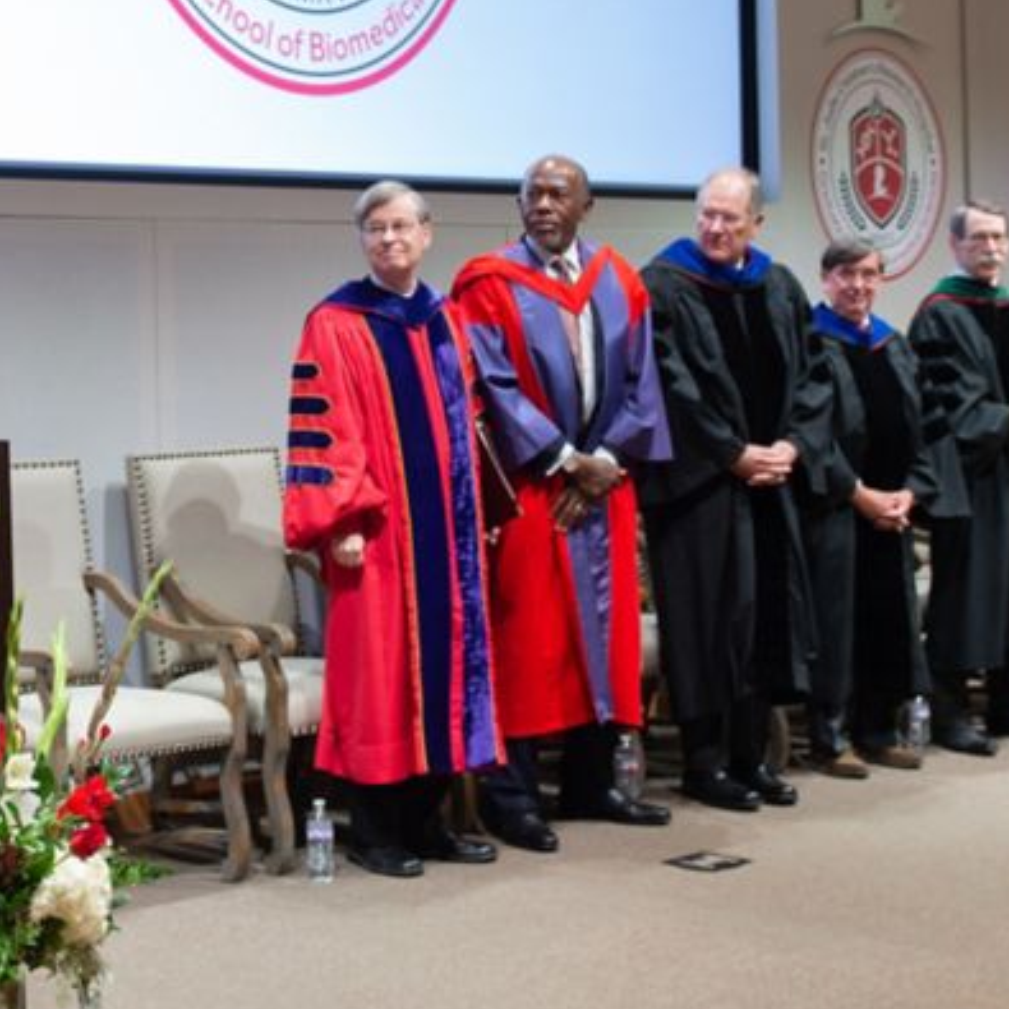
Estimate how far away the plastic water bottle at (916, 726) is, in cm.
653.5
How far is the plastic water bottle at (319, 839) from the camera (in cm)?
520.3
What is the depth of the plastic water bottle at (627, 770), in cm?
599.2
